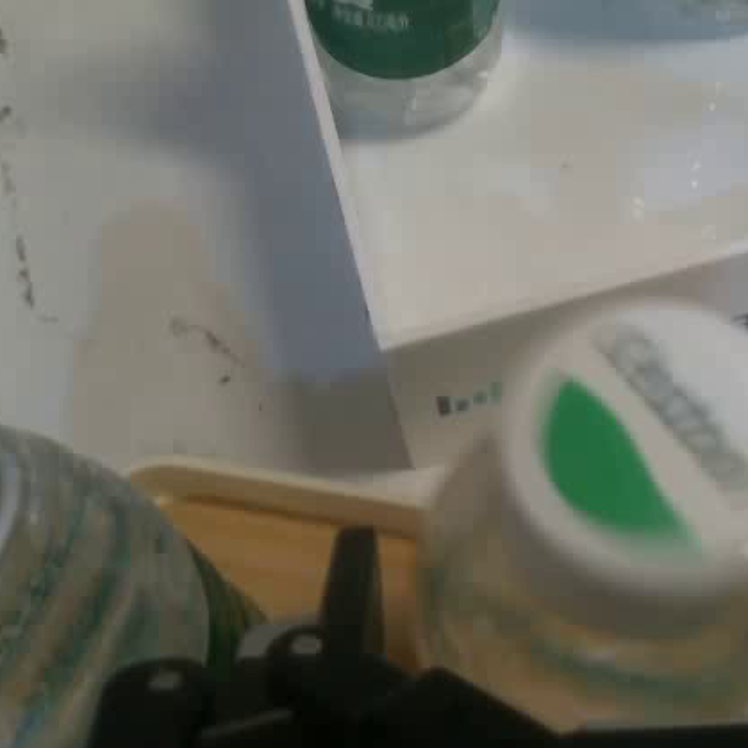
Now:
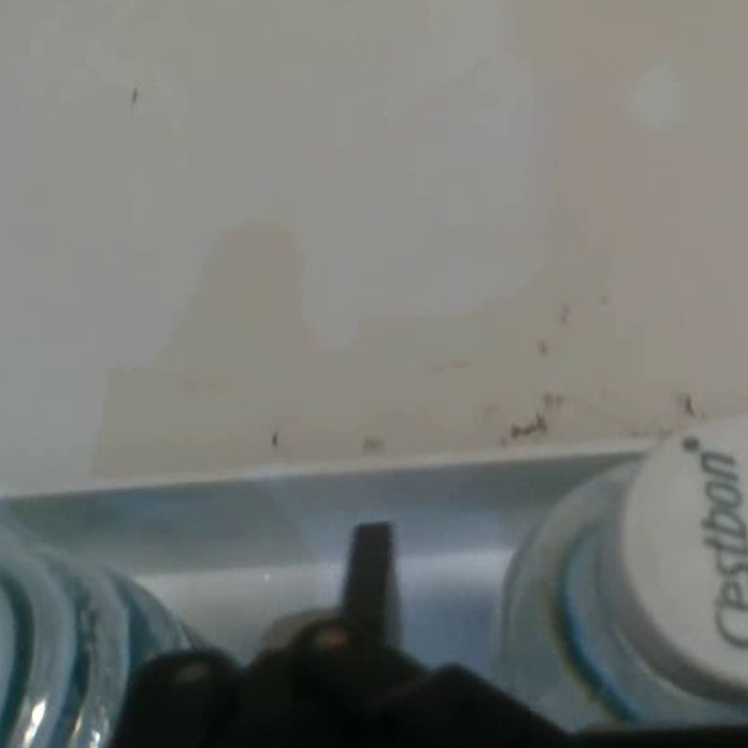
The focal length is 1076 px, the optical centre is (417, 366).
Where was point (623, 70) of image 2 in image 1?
out of view
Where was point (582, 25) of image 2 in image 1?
out of view
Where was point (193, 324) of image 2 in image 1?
out of view
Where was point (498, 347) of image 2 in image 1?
out of view
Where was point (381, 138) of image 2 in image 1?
out of view
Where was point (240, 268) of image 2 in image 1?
out of view
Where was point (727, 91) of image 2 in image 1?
out of view
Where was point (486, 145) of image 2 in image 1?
out of view
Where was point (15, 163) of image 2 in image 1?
out of view
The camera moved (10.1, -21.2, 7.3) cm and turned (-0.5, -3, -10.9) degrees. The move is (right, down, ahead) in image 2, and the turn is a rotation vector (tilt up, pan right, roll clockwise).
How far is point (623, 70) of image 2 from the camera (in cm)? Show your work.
In image 1: out of view, so can't triangulate
Estimated depth ≈ 39.2 cm
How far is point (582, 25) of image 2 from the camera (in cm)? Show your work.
In image 1: out of view, so can't triangulate
Estimated depth ≈ 40.1 cm
